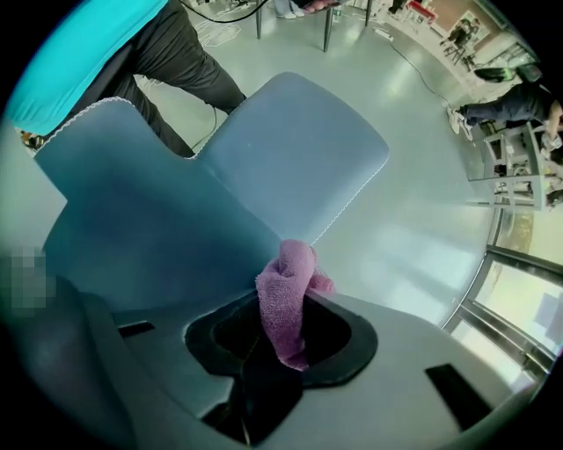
(1) Where in the image do you see the pink cloth, and how far from the camera (in mm)?
Solution: (288,302), 80mm
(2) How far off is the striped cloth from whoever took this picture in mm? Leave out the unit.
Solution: no striped cloth in this image
(3) Along the viewing direction, how far away is point (375,138) in mm? Leave out the unit.
Solution: 258
(4) Looking at this photo, what's the depth of point (310,221) in mm? Leave out the unit.
Solution: 293
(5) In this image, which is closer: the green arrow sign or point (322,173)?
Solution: green arrow sign not found
